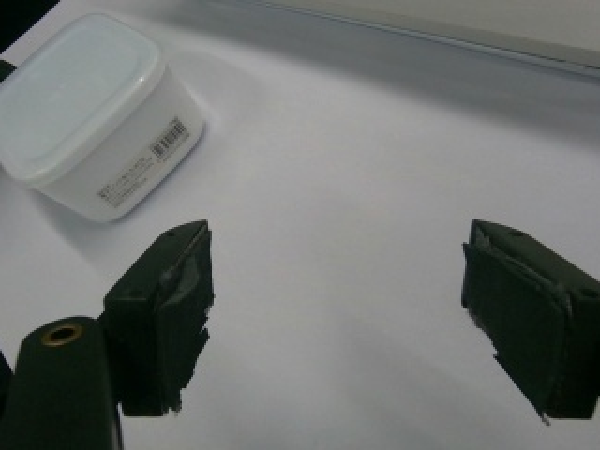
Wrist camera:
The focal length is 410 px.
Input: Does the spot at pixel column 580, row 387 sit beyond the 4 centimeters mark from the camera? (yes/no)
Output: Yes.
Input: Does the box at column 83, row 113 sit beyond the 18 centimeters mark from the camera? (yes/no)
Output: Yes.
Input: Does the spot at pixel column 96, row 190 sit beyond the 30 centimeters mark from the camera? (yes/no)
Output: No.
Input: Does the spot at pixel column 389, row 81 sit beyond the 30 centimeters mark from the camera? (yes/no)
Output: No.
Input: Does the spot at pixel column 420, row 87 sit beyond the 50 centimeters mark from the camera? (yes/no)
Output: No.
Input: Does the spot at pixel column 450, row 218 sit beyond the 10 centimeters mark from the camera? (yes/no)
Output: Yes.
